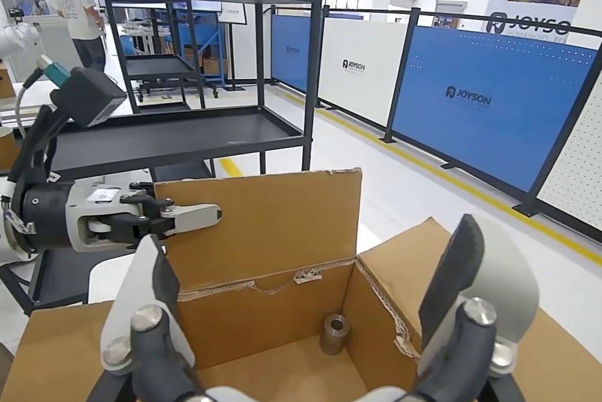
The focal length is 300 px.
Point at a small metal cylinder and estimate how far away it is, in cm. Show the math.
Location: (337, 326)
Edge pixels: (327, 354), (340, 315)
Apparent span = √((340 - 327)² + (354 - 315)²) = 41 px
Real span ≈ 6.2 cm
Distance = focal length · real span / apparent span = 300 · 6.2 / 41 = 45.4 cm
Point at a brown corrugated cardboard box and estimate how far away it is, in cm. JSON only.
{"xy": [253, 333], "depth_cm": 40.2}
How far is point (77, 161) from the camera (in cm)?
60.0
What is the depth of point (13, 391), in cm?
22.4
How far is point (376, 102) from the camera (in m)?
2.984
